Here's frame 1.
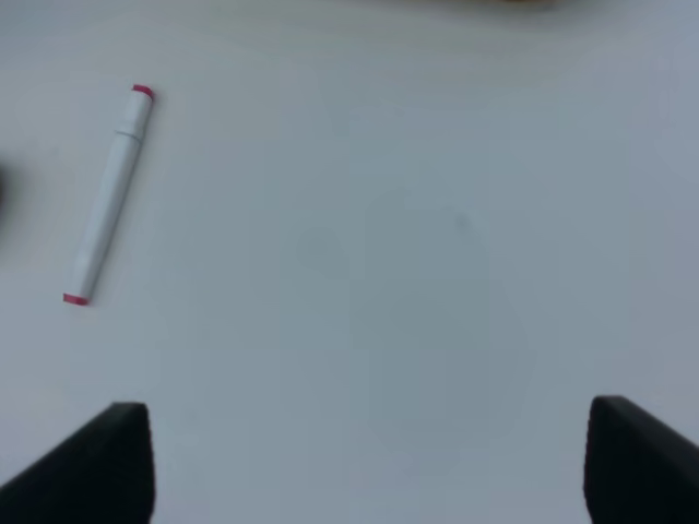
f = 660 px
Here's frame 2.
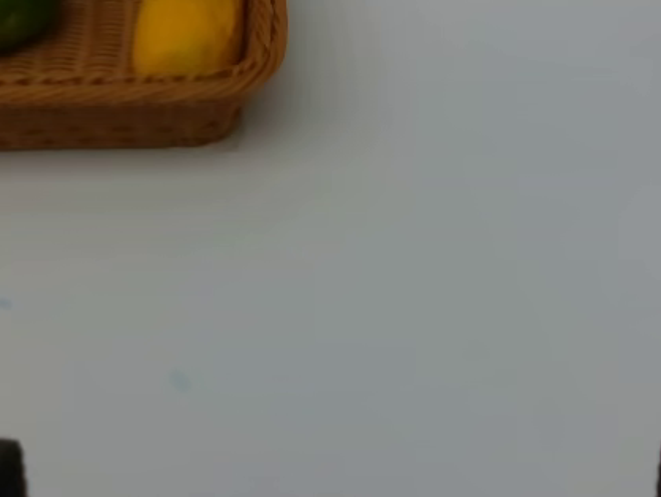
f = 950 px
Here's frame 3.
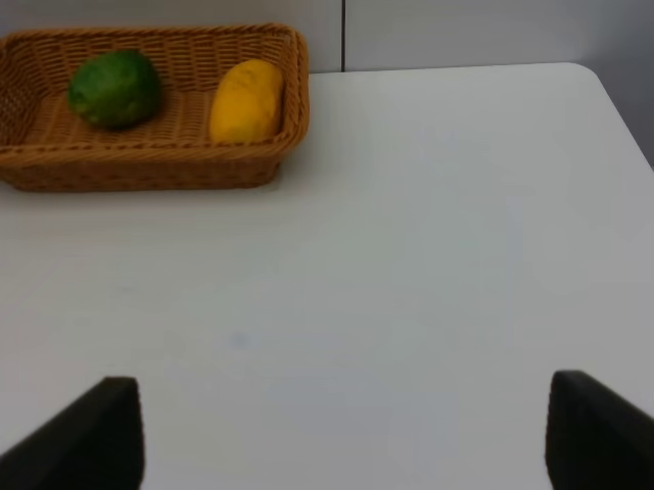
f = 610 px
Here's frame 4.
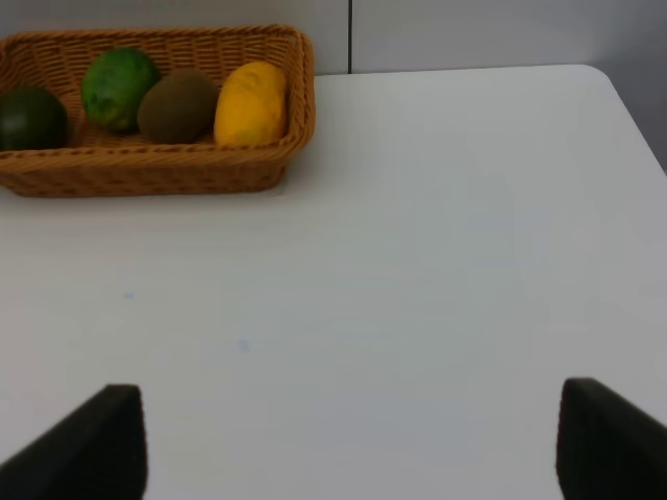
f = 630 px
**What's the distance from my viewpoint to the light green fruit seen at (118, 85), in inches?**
21.5

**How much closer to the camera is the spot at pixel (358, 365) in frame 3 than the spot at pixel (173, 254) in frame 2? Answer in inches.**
2.7

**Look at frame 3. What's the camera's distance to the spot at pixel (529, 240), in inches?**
19.2

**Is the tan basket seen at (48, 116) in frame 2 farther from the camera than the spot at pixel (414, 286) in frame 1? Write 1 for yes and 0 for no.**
1

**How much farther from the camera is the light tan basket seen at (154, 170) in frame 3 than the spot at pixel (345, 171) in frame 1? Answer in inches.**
2.6

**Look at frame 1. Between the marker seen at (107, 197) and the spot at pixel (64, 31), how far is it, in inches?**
5.6

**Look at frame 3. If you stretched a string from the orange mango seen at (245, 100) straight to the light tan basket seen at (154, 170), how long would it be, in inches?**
3.8

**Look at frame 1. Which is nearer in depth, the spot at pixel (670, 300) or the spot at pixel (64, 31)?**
spot at pixel (670, 300)

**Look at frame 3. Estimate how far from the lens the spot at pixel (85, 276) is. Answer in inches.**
18.6

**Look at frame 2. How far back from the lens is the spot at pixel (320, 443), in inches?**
16.0

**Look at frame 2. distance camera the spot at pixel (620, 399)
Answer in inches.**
16.6

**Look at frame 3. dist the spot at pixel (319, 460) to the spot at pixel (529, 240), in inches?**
9.6

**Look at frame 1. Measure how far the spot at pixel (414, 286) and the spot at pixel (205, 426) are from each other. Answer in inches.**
6.1

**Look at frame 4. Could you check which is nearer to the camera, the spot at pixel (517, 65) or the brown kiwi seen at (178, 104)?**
brown kiwi seen at (178, 104)

